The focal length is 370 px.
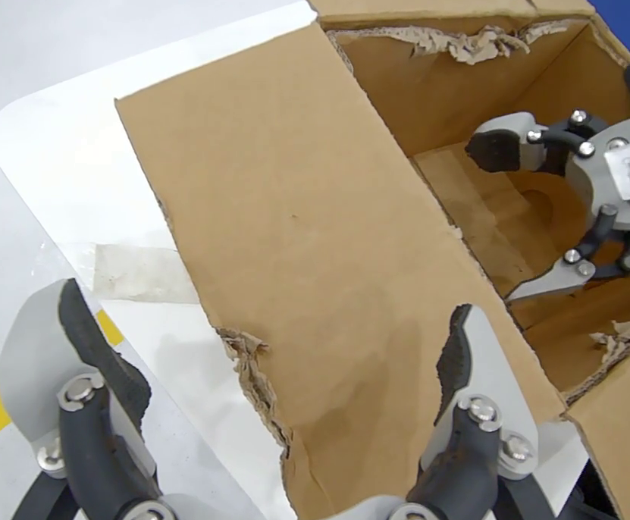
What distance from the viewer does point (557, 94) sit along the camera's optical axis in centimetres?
36.4

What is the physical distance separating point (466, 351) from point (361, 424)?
57 mm

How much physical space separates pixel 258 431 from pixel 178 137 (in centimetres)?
20.4

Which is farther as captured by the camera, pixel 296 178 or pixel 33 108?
pixel 33 108

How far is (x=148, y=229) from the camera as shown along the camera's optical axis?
0.984 ft

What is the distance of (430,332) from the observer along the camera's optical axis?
15.3 centimetres

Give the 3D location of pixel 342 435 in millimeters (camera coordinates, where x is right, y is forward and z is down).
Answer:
(11, 136, 68)

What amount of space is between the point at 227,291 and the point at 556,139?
241 millimetres

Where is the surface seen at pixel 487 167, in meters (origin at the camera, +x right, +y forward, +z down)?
(0.138, 0.307, -0.074)

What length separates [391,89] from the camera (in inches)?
11.35

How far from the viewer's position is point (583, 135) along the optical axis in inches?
10.34

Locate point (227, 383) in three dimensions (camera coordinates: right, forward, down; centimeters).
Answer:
(-6.6, 26.3, 9.3)

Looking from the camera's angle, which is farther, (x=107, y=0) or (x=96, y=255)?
(x=107, y=0)

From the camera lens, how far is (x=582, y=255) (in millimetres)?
235

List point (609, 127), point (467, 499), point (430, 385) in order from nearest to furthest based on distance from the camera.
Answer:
point (467, 499) → point (430, 385) → point (609, 127)

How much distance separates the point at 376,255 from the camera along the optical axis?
0.162 meters

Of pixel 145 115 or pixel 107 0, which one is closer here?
pixel 145 115

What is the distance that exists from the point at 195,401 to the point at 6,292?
86.5 centimetres

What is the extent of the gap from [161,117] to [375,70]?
0.514ft

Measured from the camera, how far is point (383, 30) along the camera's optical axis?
236 mm

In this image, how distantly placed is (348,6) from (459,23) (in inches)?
3.64

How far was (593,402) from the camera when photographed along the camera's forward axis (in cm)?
16.1

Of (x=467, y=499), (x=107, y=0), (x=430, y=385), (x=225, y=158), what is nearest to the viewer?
(x=467, y=499)
